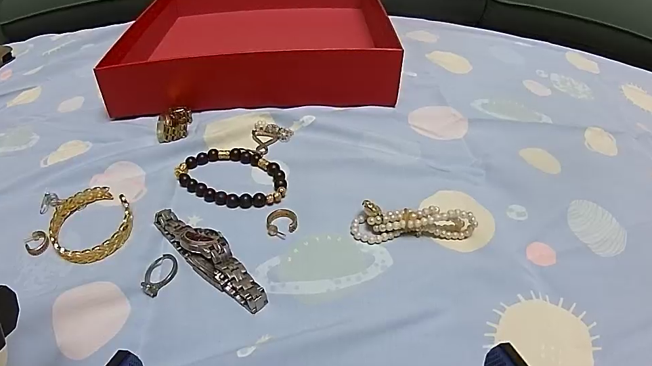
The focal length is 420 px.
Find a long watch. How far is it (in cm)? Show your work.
Pixel: (202, 247)
Edges: (196, 272), (227, 244)
Span in the image = sqrt((227 - 196)^2 + (272 - 244)^2) = 42 px
Physical span ≈ 2.3 cm
Depth = focal length * physical span / span in the image = 420 * 2.3 / 42 = 23.0 cm
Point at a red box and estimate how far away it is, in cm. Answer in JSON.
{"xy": [308, 36], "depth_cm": 40.8}
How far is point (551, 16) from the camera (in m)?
0.796
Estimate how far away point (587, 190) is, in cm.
25.2
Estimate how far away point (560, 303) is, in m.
0.194
